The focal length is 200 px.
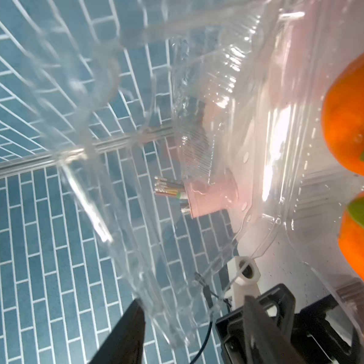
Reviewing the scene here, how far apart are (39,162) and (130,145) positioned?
304mm

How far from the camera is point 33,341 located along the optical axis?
59.5 centimetres

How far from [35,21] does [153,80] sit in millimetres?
226

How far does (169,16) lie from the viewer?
347mm

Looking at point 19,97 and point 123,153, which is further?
point 123,153

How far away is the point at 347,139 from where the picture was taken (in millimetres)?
90

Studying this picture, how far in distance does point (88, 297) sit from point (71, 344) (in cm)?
12.3

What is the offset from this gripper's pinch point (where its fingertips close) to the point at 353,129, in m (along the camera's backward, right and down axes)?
(0.007, 0.071, -0.074)

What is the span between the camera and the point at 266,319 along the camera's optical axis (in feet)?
0.245

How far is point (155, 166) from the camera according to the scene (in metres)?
0.647

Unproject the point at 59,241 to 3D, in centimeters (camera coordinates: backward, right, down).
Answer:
(-65.2, -38.6, 17.7)

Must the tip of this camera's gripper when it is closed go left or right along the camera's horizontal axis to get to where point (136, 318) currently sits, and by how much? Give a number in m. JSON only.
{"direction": "left", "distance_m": 0.022}

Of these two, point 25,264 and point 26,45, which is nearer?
point 26,45

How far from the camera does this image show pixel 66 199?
679mm

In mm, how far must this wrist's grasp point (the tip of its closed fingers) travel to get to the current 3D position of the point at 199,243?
570

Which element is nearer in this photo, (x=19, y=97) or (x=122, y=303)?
(x=19, y=97)

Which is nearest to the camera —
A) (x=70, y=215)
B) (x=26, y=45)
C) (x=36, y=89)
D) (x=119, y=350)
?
(x=119, y=350)

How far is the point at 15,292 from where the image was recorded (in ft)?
2.036

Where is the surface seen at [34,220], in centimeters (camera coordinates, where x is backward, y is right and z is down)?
(-66.4, -47.0, 11.6)

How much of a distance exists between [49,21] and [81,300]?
2.109 feet

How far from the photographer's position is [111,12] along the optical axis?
0.337 meters

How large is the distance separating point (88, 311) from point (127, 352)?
2.227 ft

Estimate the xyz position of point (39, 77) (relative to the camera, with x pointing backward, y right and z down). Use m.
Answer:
(-0.412, -0.277, -0.190)

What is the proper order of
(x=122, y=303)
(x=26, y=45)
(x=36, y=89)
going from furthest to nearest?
(x=122, y=303) → (x=36, y=89) → (x=26, y=45)

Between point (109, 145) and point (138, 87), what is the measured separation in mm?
234

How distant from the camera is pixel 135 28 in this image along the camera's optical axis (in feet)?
1.200

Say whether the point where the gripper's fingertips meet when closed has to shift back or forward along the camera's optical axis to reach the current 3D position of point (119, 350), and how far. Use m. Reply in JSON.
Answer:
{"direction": "back", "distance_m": 0.029}
